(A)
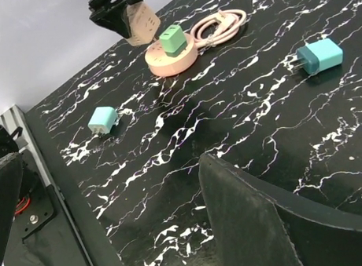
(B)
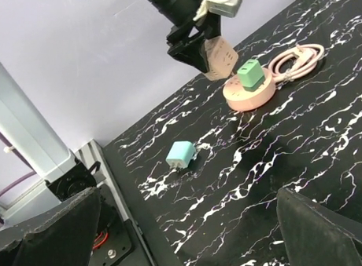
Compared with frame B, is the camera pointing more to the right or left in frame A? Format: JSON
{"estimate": "right"}

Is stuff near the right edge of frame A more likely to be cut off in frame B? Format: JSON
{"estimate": "yes"}

